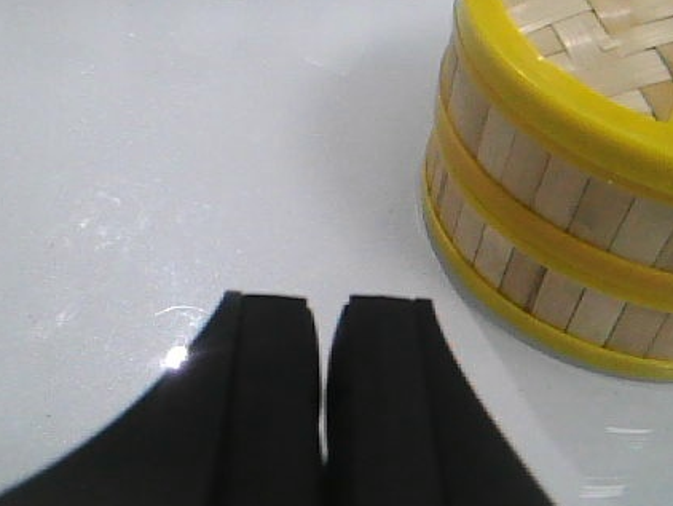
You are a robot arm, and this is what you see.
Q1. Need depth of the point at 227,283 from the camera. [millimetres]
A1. Approx. 403 millimeters

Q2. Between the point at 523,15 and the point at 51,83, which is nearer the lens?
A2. The point at 523,15

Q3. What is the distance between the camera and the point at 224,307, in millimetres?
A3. Approx. 110 millimeters

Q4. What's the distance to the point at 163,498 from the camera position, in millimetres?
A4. Approx. 72 millimeters

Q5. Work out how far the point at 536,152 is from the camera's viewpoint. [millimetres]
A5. Approx. 316 millimeters

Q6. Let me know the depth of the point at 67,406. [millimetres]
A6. Approx. 357 millimeters

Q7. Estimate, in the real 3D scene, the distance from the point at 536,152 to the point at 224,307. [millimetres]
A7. Approx. 232 millimeters

